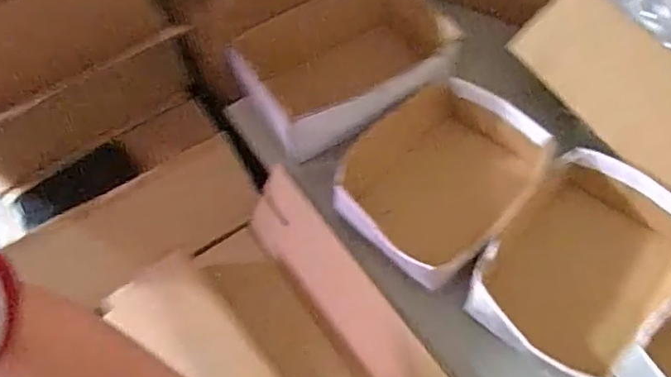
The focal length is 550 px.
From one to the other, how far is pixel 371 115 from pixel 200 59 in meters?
0.304

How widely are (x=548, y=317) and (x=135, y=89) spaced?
2.173 feet

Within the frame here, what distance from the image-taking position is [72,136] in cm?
85.2

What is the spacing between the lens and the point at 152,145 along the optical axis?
892 millimetres

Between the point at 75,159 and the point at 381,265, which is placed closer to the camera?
the point at 381,265

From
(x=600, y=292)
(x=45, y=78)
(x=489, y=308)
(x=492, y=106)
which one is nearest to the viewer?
(x=489, y=308)

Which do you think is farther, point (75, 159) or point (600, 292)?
point (75, 159)

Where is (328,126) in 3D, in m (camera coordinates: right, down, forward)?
(-0.008, -0.078, 0.685)

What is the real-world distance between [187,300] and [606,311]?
1.481 feet

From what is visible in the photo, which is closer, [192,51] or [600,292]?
[600,292]

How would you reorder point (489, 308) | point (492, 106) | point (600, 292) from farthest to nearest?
1. point (492, 106)
2. point (600, 292)
3. point (489, 308)

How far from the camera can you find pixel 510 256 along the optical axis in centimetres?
63.0

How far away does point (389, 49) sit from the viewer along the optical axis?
2.918 feet

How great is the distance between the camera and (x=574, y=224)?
2.053ft

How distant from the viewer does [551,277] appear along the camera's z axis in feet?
2.026

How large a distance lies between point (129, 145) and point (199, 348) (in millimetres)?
433

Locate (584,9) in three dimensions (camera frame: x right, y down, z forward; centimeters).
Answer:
(31.4, -22.6, 67.5)

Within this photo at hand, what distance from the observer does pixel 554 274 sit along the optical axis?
0.617 metres

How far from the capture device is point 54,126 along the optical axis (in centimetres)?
83.7

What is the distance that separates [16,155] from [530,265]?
28.69 inches

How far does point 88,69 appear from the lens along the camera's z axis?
0.812 meters

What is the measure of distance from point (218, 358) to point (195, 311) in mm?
55

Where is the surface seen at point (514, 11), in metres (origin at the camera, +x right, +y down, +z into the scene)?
(0.307, -0.303, 0.926)
